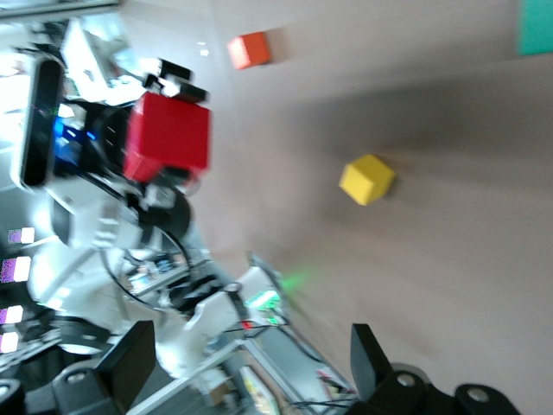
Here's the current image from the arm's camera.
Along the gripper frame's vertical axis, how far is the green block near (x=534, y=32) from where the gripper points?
Up by 7.1 in.

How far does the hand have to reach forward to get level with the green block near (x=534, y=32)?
~4.2 in.

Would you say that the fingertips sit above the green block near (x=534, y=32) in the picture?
No.

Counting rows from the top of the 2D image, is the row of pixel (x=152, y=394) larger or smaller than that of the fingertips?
Larger.

